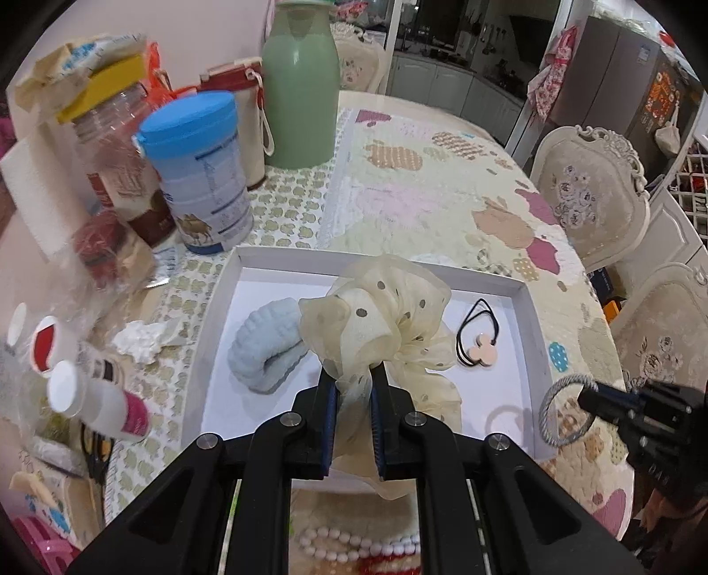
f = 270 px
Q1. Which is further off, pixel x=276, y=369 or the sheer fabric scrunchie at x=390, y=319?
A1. pixel x=276, y=369

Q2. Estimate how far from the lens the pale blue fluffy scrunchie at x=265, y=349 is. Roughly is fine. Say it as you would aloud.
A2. twenty centimetres

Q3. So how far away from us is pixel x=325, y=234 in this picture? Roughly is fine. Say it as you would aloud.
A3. thirty-three centimetres

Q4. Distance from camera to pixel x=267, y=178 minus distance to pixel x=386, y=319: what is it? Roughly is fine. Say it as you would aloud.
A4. twenty-six centimetres

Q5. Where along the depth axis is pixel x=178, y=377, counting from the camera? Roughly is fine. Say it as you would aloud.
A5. twenty-one centimetres

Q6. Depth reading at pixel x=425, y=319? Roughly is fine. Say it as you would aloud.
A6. fourteen centimetres

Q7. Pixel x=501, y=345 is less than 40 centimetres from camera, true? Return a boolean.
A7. true

